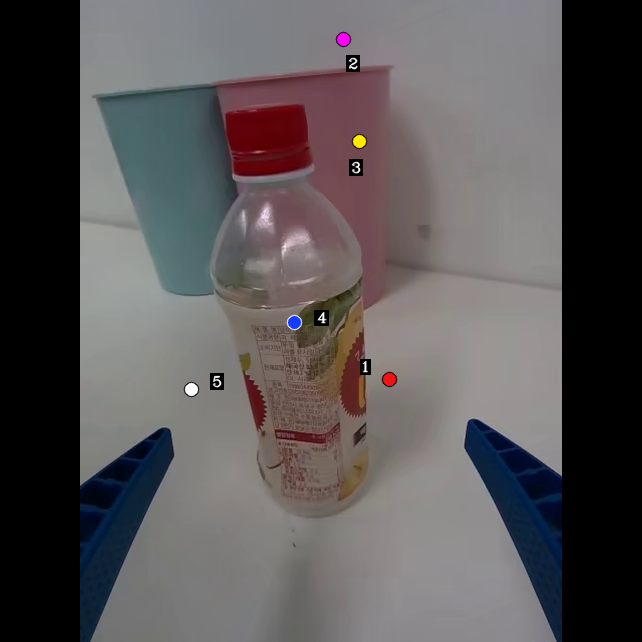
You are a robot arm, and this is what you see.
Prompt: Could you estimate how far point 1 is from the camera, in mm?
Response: Approximately 328 mm

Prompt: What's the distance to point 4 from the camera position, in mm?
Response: Approximately 160 mm

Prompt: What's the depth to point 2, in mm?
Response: Approximately 415 mm

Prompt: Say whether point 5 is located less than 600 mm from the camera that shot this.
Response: Yes

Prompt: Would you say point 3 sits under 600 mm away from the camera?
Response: Yes

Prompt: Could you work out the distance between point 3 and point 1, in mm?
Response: Approximately 204 mm

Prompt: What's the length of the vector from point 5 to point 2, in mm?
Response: Approximately 392 mm

